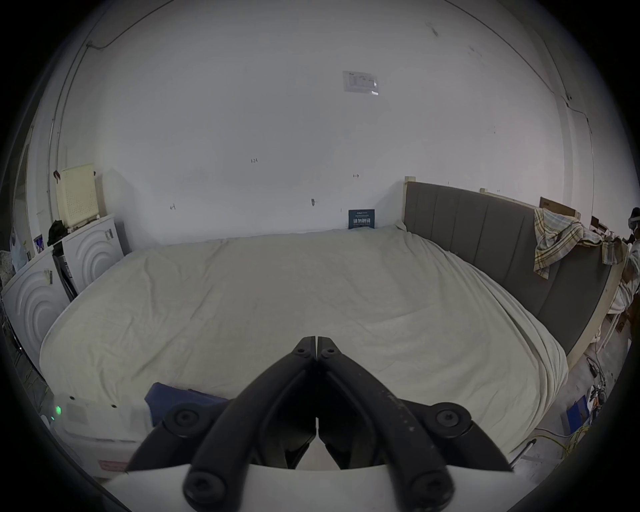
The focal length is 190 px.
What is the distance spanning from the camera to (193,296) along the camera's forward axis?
1.724 ft

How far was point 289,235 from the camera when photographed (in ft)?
3.507

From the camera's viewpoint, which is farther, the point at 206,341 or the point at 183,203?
the point at 183,203

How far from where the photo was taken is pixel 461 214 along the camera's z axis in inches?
23.63

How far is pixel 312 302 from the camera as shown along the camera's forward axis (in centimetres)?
51.3

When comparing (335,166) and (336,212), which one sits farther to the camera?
(336,212)

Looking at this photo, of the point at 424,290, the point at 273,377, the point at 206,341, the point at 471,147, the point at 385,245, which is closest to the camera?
the point at 273,377

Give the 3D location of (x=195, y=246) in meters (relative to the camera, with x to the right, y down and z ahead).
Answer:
(-0.733, -0.058, 0.961)

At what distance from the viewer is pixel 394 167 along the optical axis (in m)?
1.073

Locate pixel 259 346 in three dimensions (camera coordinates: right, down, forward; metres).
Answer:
(-0.135, 0.199, 0.377)

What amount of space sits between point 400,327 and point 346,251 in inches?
17.93

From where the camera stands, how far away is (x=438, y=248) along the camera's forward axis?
0.724 m

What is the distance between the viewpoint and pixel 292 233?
1185 mm

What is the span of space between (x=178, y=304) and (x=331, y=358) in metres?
0.619

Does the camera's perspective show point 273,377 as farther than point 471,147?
No

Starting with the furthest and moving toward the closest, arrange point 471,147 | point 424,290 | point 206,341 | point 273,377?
point 471,147 → point 424,290 → point 206,341 → point 273,377

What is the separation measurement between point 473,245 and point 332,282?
0.538m

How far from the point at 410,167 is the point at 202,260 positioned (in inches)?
52.62

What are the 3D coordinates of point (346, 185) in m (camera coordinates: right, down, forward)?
(0.158, -0.433, 1.101)

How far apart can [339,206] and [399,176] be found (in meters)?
0.453

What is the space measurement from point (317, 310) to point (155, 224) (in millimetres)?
1395

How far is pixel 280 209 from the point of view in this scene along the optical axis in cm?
111.9

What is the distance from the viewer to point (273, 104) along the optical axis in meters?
0.855
